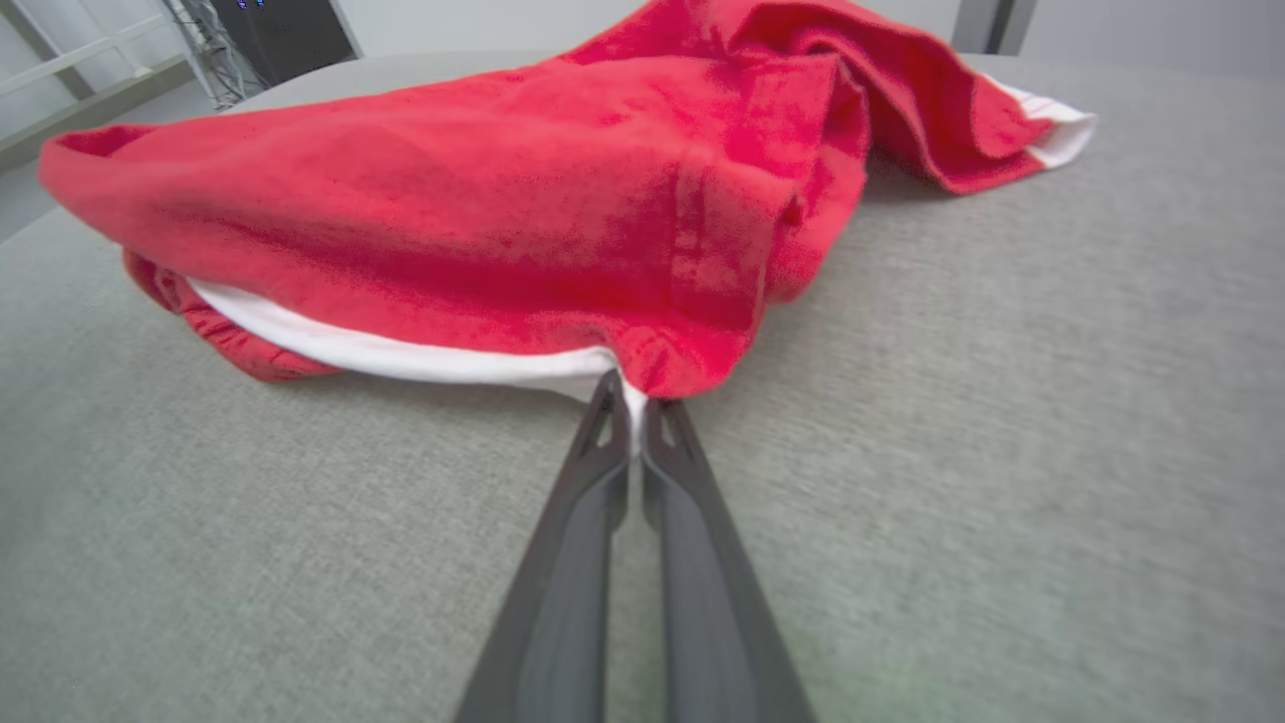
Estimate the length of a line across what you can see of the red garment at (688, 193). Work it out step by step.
Real size ≈ 26.8 cm
Edges: (174, 310), (1026, 117)
Size in pixels = √((1026 − 174)² + (310 − 117)²) = 874 px
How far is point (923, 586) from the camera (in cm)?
8.7
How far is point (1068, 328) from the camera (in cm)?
11.7
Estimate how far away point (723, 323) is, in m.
0.111
